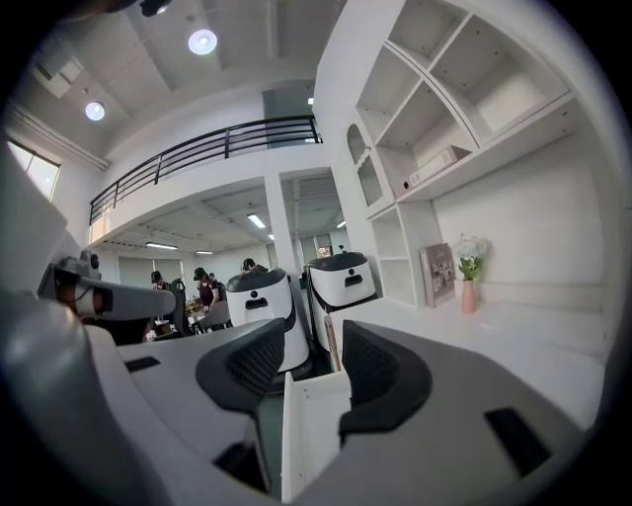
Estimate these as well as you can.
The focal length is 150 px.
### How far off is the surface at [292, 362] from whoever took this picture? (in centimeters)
~105.5 cm

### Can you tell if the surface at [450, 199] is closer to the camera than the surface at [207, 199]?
yes

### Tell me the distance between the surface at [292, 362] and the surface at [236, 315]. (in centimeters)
~59.8 cm

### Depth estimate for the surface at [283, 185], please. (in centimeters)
~258.9 cm

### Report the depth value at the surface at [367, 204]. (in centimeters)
~86.5 cm

